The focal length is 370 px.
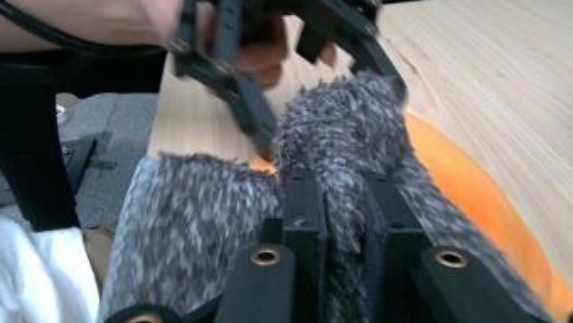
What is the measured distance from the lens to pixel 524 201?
240mm

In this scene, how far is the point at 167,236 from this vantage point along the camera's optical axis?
8.1 cm

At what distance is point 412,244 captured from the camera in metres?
0.07

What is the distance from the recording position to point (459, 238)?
8.5 cm

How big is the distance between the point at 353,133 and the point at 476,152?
0.21 m

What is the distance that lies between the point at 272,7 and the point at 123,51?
0.17 metres

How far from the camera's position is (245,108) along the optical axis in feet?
0.56

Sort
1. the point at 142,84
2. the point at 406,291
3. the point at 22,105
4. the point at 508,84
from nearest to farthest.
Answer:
the point at 406,291, the point at 508,84, the point at 22,105, the point at 142,84

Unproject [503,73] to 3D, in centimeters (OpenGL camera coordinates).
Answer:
(22.2, 9.1, -36.7)

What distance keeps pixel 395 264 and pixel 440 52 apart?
0.40 metres

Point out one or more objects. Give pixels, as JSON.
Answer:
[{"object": "orange plush", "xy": [471, 197]}]

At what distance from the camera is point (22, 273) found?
0.928 ft

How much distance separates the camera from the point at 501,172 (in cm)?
26.2

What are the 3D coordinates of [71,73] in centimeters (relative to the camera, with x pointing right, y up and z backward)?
(-20.2, 8.3, -35.3)

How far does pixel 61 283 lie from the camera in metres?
0.29

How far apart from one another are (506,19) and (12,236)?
594 mm

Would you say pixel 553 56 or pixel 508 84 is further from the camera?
pixel 553 56

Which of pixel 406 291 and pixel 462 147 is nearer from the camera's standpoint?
pixel 406 291
